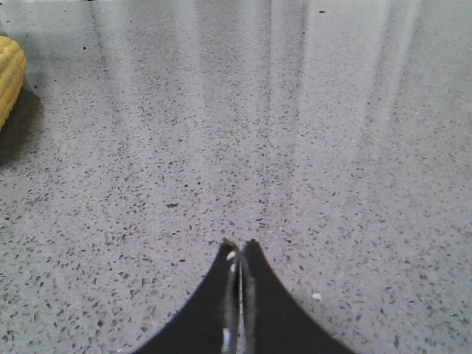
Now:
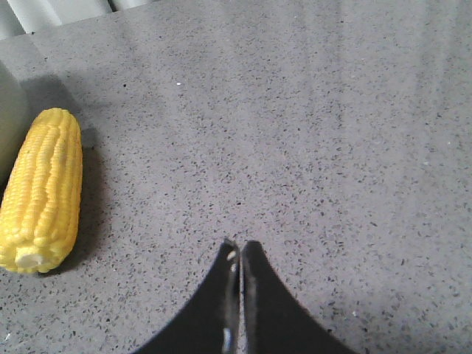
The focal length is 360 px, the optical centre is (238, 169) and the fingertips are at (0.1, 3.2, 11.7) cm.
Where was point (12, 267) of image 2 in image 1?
out of view
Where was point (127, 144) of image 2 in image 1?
[73, 88]
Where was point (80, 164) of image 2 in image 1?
[17, 87]
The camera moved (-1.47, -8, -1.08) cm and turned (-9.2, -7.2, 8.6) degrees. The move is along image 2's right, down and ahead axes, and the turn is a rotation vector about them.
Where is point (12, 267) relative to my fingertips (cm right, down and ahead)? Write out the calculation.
In image 1: out of view, so can't triangulate
Estimated depth ≈ 23.2 cm
Right of the camera ≈ -14.4 cm
Down from the camera ≈ 6.2 cm
Offset = (right, down, depth) − fingertips = (-14.4, 6.2, 23.2) − (0.1, 3.2, 11.7) = (-14.5, 3.0, 11.5) cm
Between the fingers? no
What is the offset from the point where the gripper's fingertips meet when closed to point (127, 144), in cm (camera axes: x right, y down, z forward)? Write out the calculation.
In image 1: (73, 88)
Lens distortion: small
With the camera's turn undone = (73, 88) rotated by (9.2, 7.2, -8.6) degrees = (105, 53)
Parallax in y = 53 − 144 = -91 px
Pixels from centre = 53 − 169 = -116 px
Depth = (focal length × move down − pixels from centre × move ahead) / parallax = (360 × (-8) − (-116) × (-1.08)) / (-91) = (-2880 − 125.28) / (-91) = -3005.28 / (-91) = 33.0 cm
Right of the camera = (x − centre x) × depth / focal length = (127 − 238) × 33.0 / 360 = -10.2 cm
Down from the camera = (y − centre y) × depth / focal length = (144 − 169) × 33.0 / 360 = -2.3 cm
Offset = (right, down, depth) − fingertips = (-10.2, -2.3, 33.0) − (0.1, 3.2, 11.7) = (-10.3, -5.5, 21.3) cm
Between the fingers? no
